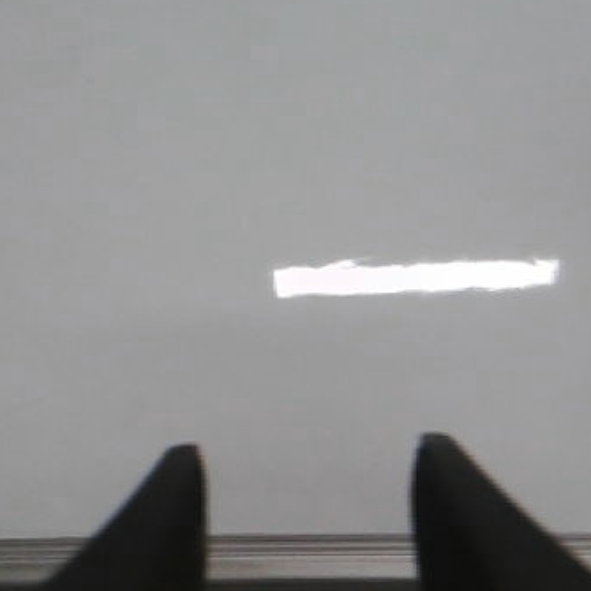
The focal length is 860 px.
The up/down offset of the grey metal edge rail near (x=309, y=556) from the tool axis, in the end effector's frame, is 0.166 m down.
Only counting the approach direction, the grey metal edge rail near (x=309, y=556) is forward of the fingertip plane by 0.194 m.
